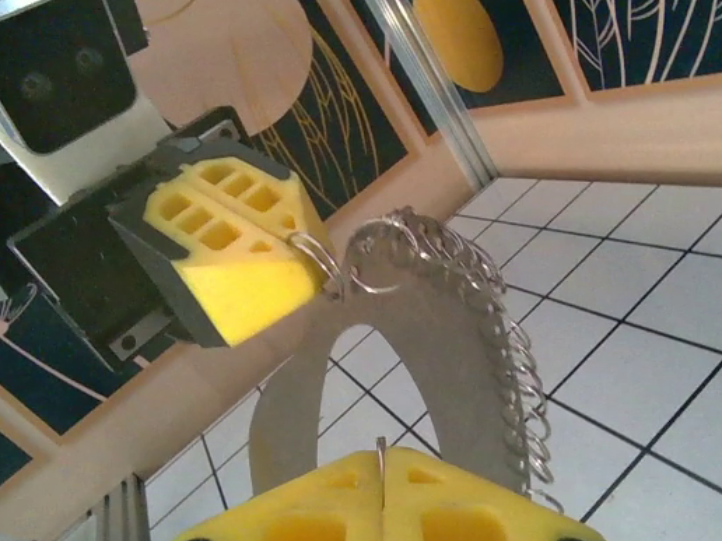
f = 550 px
please estimate depth for the surface at column 24, row 281
Reply in plain English.
Somewhere near 0.276 m.
how far away is the surface at column 223, row 4 from the camera in this shot
Reply in plain English.
The depth is 0.752 m.
Measure how far the surface at column 719, row 348 and the surface at column 588, row 95 are from each other. Reply in plain English.
Looks like 0.369 m.
Estimate depth: the surface at column 588, row 95. Reply in plain English.
0.664 m from the camera.
Tell me how far it is between the surface at column 321, row 283 and the surface at column 24, row 281. Reply in plain English.
Close to 0.193 m.
how far between the surface at column 377, row 181 and the surface at column 223, row 4
Reply in plain English.
Just about 0.332 m.
